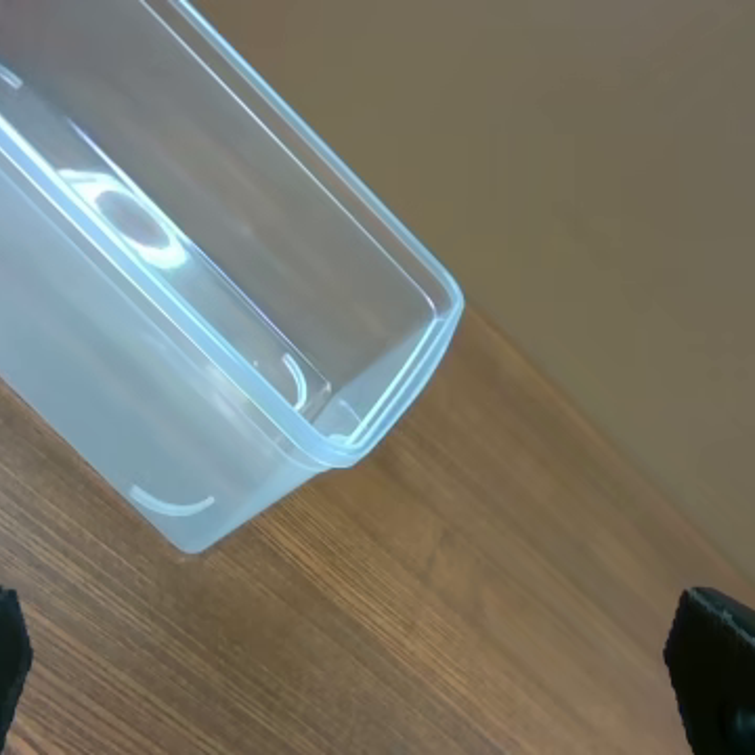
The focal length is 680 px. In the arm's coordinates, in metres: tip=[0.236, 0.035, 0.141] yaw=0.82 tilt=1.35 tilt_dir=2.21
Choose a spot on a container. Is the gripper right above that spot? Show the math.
Container: pixel (158, 328)
Going straight down, the gripper lands: below the image
Gap right in the image ≈ -0.021 m
Gap up in the image ≈ 0.120 m
Image right, in the arm's axes = (cos(yaw), sin(yaw)) = (cos(0.82), sin(0.82)) = (0.682, 0.731)
Image up, in the arm's axes = (-sin(yaw), cos(yaw)) = (-0.731, 0.682)
Move = gap right · image right + gap up · image up = -0.021 · (0.682, 0.731) + 0.120 · (-0.731, 0.682) = (-0.102, 0.066) m
Target = tip + move = (0.236, 0.035) + (-0.102, 0.066) = (0.134, 0.101) m
Distance to move = √((-0.102)² + 0.066²) = 0.121 m
Lined up (within 0.02 m)? 0.121 ≥ 0.02, so no
